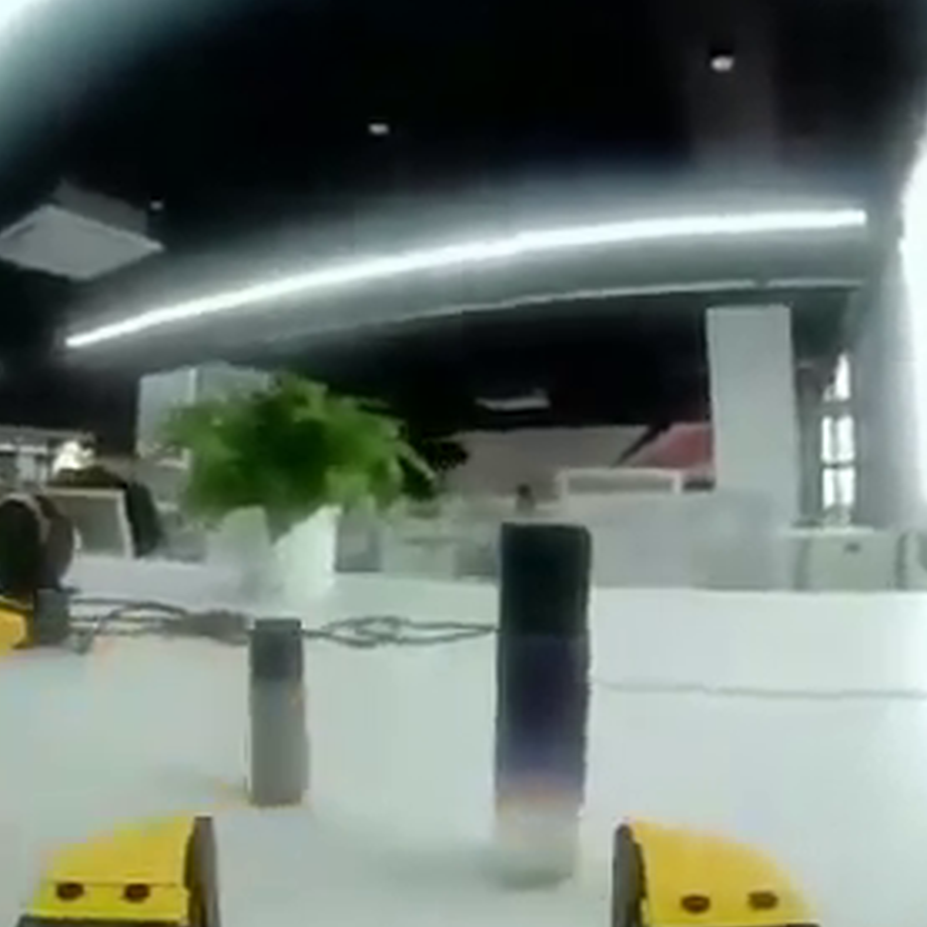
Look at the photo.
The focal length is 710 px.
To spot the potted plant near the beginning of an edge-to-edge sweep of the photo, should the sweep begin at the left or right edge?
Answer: Left.
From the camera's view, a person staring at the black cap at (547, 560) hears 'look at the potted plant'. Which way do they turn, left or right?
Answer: Left.
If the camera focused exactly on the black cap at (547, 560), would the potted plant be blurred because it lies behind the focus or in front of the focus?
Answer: Behind the focus.
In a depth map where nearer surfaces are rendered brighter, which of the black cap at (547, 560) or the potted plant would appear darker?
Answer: The potted plant.
